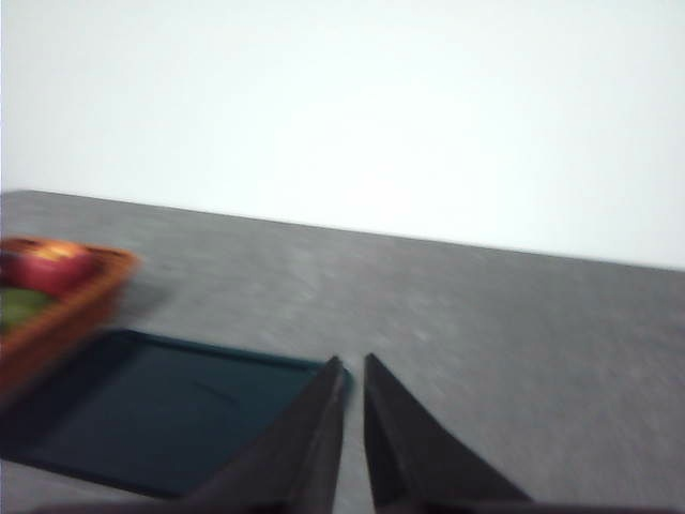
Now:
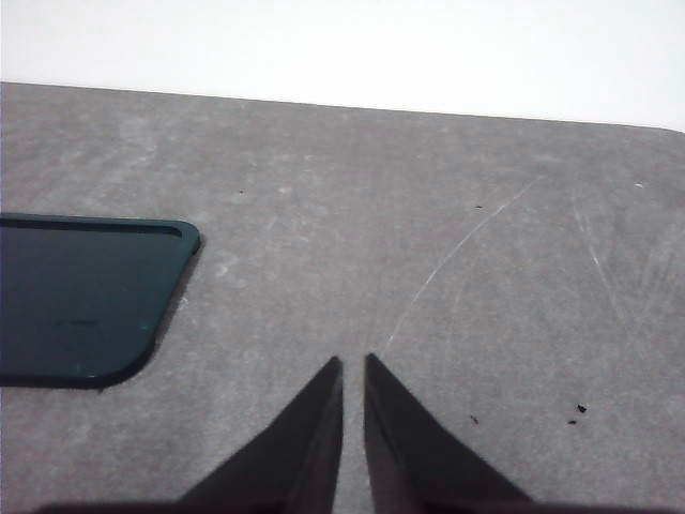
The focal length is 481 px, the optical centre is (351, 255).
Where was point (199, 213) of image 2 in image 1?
[351, 355]
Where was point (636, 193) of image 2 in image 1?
out of view
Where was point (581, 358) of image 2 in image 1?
out of view
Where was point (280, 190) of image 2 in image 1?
[420, 336]
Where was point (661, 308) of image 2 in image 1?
out of view
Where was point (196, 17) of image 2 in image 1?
[358, 171]
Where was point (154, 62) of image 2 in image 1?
[320, 203]
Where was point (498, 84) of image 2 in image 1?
[636, 235]
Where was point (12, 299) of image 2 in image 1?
[214, 426]
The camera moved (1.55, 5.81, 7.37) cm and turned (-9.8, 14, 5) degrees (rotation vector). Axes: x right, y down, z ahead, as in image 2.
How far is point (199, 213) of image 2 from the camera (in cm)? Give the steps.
Match in image 1: (351, 355)
Lens distortion: small
Without the rotation = (351, 355) rotated by (9.8, -14, -5) degrees = (238, 277)
Shift in y = 277 - 213 = 64 px
Pixels from centre = 277 - 255 = 22 px
Depth = (focal length · move down - pixels from centre · move ahead) / shift = (481 · 5.81 - 22 · 7.37) / 64 = (2794.61 - 162.14) / 64 = 2632.47 / 64 = 41.1 cm
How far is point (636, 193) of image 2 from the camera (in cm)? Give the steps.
Match in image 1: out of view, so can't triangulate
Depth by eye ≈ 51.2 cm
